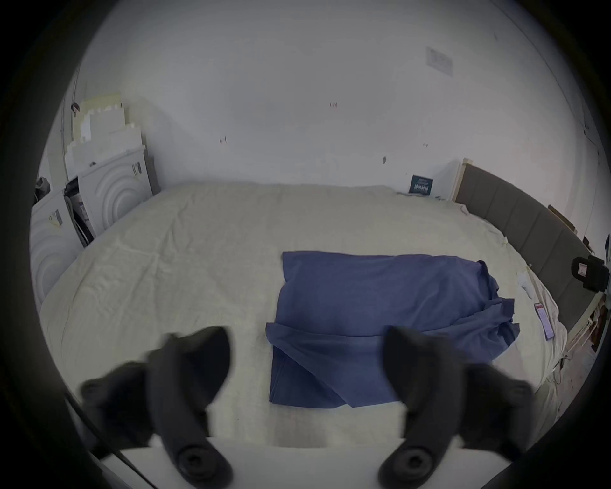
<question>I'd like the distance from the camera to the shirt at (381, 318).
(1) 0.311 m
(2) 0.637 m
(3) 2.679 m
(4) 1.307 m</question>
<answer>(1) 0.311 m</answer>
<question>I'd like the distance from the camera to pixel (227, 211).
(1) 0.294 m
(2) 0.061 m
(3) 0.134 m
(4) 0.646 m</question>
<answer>(4) 0.646 m</answer>
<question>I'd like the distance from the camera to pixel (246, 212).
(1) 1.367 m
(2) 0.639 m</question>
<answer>(2) 0.639 m</answer>
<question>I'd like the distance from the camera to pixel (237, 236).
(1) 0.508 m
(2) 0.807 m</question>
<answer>(1) 0.508 m</answer>
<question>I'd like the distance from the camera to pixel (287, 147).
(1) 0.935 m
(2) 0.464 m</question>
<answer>(1) 0.935 m</answer>
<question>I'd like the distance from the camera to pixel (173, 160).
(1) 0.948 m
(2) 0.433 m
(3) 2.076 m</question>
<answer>(1) 0.948 m</answer>
